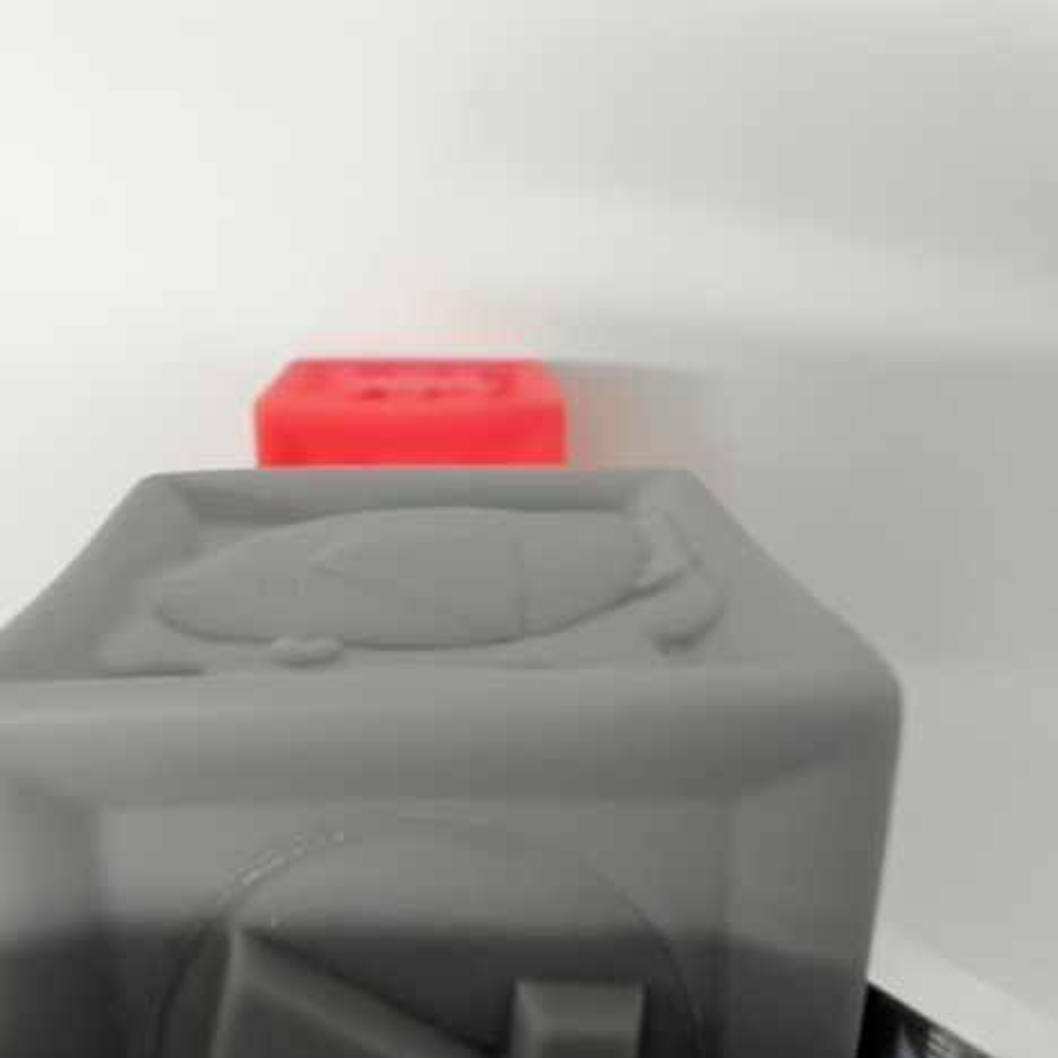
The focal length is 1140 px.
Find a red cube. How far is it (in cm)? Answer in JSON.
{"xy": [333, 408], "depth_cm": 19.9}
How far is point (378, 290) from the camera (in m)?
0.242
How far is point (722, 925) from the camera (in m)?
0.074
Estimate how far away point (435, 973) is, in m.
0.074
